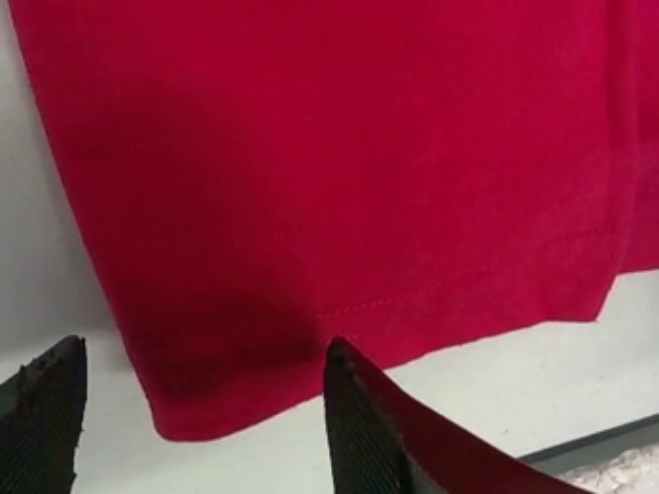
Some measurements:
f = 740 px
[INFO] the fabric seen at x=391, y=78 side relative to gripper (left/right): right
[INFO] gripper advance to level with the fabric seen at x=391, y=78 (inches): 2
